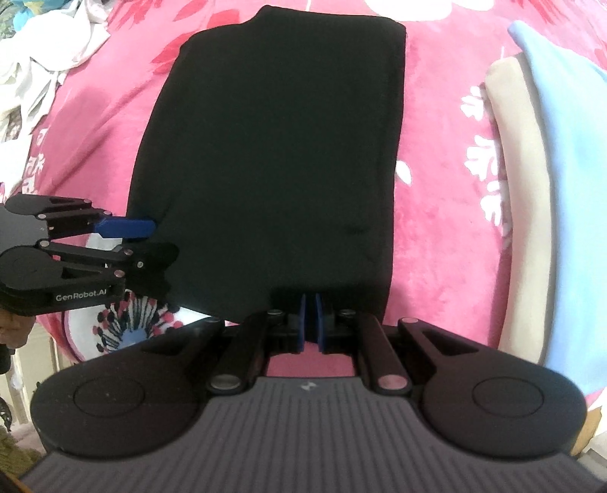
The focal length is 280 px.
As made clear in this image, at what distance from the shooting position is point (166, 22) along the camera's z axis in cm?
27.7

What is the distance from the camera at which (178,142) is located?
0.230 m

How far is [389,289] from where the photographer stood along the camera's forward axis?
0.598 feet

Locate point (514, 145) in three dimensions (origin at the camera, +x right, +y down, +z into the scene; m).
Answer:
(0.146, -0.060, 0.153)

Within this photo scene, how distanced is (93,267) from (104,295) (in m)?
0.019

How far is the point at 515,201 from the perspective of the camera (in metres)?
0.156

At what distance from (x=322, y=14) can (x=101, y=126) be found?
0.927 ft

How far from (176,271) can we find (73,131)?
0.938 feet

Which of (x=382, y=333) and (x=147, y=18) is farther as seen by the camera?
(x=147, y=18)

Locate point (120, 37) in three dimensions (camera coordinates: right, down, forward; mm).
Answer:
(-295, -308, 296)

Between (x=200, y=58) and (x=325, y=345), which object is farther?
(x=200, y=58)

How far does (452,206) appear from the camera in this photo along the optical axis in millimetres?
182

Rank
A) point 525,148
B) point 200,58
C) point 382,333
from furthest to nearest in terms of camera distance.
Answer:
point 200,58 → point 525,148 → point 382,333

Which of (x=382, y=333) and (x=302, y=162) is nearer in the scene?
(x=382, y=333)

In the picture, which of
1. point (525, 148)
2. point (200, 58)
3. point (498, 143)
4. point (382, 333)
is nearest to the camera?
point (382, 333)

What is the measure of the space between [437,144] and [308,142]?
0.098 m

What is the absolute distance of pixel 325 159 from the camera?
0.203 meters

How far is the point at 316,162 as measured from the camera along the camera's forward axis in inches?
8.04

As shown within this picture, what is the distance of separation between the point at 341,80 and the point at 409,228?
13.1cm

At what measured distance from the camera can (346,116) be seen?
205 mm

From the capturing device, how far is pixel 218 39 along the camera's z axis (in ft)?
0.786

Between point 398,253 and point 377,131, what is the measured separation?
92 millimetres

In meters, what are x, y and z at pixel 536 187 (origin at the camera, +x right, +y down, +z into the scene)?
(0.145, -0.027, 0.133)
